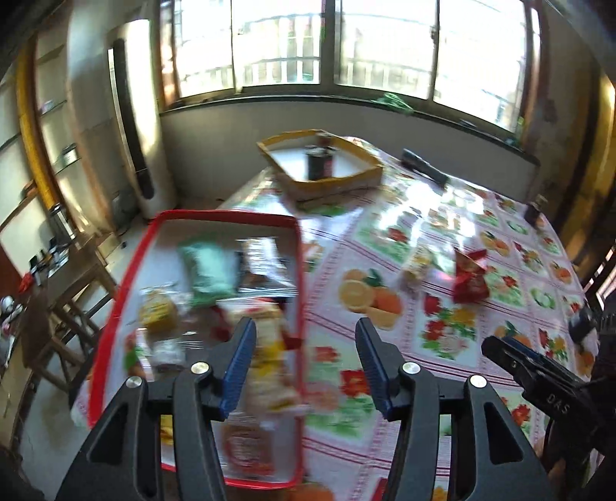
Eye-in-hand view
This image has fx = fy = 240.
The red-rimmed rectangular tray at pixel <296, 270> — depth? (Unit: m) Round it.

0.27 m

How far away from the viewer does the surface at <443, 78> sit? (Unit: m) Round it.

0.87 m

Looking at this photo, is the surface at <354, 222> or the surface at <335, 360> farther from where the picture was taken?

The surface at <354, 222>

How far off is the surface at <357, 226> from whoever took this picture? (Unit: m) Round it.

0.35 m

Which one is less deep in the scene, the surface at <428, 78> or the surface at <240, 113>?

The surface at <428, 78>

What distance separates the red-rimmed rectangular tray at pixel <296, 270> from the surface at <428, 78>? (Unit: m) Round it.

1.48 m

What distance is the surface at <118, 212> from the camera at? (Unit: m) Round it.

1.53 m

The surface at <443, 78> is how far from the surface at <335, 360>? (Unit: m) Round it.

1.51 m

